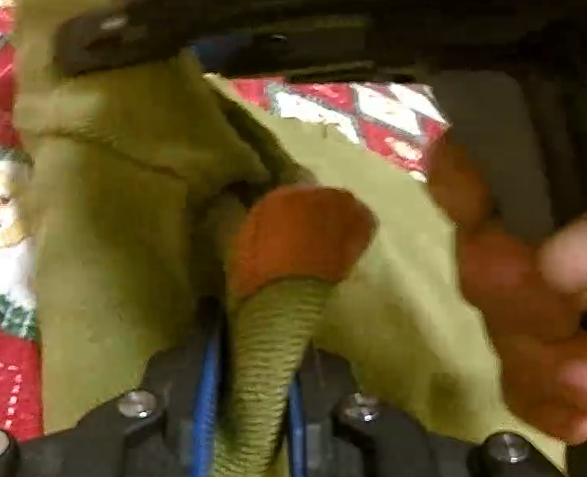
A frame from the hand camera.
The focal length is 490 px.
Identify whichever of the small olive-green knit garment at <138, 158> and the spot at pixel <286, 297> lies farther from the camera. the small olive-green knit garment at <138, 158>
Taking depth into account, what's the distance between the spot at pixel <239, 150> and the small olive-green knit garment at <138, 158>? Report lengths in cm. ~3.1 cm
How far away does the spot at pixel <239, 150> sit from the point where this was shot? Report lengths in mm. ~144 mm
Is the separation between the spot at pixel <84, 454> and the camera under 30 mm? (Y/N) N
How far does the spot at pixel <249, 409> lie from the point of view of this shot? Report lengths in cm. ~8.6 cm
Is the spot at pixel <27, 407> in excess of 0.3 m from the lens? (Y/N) N
